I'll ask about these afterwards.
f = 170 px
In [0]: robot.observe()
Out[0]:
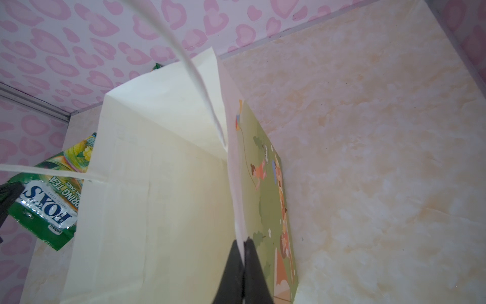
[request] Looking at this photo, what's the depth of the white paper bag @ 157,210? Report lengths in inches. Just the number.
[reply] 7.0
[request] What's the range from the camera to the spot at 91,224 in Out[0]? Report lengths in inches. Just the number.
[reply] 5.0
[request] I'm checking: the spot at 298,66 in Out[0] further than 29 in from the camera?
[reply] no
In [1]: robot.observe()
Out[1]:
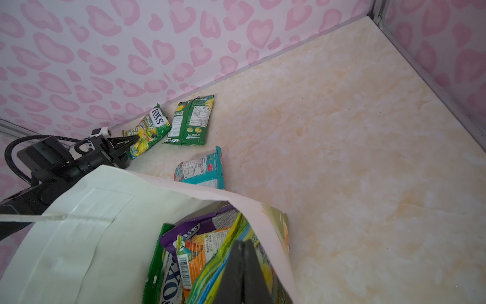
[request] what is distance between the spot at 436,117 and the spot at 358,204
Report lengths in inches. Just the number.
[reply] 7.8
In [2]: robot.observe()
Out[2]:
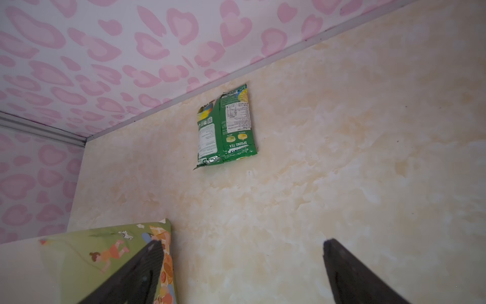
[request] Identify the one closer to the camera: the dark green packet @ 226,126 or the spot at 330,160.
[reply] spot at 330,160
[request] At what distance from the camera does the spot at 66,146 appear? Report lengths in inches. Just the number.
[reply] 25.2
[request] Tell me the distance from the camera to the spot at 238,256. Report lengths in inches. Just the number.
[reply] 11.4
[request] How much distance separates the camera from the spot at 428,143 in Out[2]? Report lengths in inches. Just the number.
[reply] 8.8
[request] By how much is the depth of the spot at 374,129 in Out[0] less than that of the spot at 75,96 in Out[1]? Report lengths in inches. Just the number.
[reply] 9.3
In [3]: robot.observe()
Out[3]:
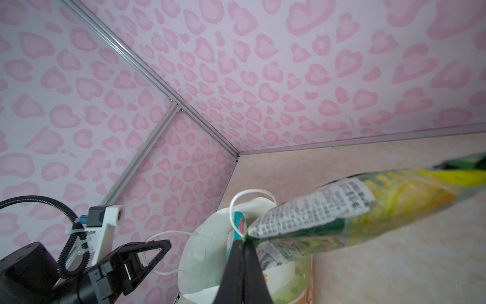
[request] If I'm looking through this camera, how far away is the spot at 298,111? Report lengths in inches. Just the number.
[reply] 22.4
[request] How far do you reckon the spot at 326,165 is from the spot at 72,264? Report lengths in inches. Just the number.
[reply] 24.5
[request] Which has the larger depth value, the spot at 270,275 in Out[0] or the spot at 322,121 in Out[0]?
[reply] spot at 322,121 in Out[0]
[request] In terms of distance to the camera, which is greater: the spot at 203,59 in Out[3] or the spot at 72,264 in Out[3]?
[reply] spot at 203,59 in Out[3]
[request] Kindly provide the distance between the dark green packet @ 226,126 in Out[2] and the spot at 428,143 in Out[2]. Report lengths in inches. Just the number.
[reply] 11.8
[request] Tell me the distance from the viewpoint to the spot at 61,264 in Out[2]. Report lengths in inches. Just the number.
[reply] 7.0
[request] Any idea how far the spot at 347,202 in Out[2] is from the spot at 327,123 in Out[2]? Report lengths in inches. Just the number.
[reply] 4.7
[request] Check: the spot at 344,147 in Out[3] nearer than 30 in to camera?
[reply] yes
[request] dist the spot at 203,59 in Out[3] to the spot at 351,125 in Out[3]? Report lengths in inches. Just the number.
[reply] 19.9
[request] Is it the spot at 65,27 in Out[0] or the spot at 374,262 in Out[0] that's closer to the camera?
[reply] spot at 374,262 in Out[0]
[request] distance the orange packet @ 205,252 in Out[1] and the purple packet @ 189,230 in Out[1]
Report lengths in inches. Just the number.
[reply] 2.4
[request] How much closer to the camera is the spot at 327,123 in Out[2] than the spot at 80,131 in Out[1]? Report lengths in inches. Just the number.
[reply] 15.2
